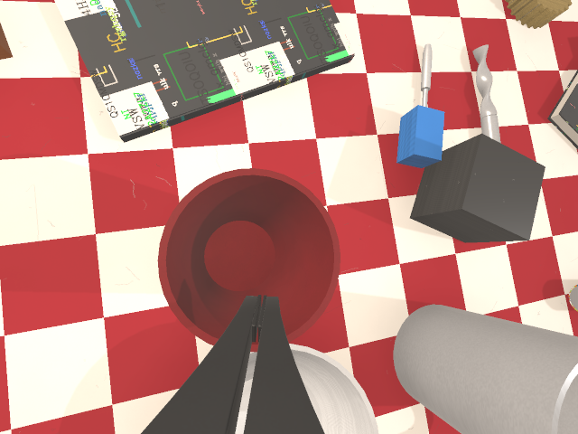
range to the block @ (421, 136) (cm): 23.0
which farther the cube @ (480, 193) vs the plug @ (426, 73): plug
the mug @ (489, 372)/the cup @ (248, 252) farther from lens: cup
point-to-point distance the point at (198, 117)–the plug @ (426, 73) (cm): 18.9
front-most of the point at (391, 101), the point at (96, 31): point at (96, 31)
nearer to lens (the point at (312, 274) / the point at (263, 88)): point at (312, 274)
